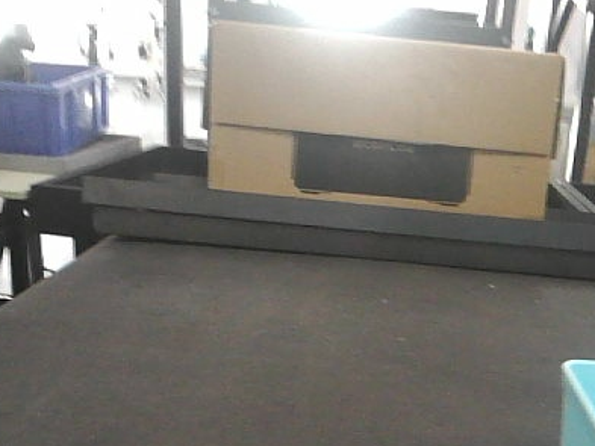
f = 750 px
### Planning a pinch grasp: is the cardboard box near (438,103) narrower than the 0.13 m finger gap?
No.

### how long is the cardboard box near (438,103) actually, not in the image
45.4 cm.

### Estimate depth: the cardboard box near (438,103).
97.7 cm.

